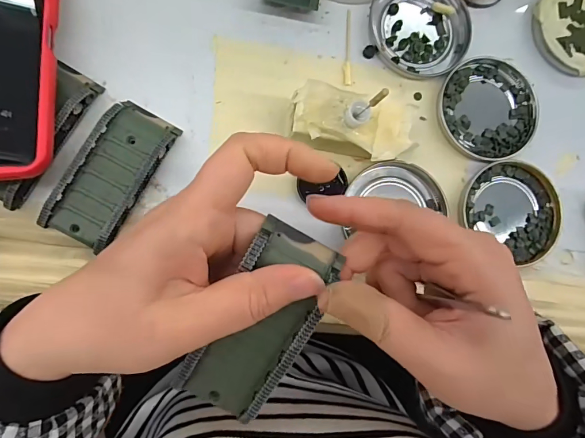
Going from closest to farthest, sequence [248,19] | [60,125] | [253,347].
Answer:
[253,347] < [60,125] < [248,19]

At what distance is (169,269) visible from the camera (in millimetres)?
147

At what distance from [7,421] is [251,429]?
112mm

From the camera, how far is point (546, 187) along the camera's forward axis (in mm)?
296

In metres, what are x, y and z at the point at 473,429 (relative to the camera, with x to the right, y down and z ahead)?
(0.094, 0.110, 0.201)

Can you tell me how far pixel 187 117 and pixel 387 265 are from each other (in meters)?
0.173

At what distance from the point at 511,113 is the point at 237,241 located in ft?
0.829

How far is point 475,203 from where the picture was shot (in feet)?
0.957

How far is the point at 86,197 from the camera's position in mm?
242

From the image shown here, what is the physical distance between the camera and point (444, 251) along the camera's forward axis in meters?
0.159

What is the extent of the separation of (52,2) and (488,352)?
1.040 feet

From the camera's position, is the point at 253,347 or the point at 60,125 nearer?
the point at 253,347

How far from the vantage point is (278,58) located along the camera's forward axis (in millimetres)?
281

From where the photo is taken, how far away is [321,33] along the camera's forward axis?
0.939 feet

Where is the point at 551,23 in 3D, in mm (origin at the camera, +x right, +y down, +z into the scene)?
(212, -160, 311)

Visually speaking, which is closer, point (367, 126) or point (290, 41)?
point (367, 126)

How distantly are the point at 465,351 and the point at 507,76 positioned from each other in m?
0.241

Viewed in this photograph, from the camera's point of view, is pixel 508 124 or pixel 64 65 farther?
pixel 508 124

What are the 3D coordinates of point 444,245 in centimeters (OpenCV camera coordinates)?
(6.3, 1.1, 15.9)

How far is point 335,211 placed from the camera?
0.567ft

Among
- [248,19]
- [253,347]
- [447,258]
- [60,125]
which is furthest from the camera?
[248,19]

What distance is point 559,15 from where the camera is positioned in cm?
31.3

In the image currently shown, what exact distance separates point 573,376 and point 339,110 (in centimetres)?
19.6
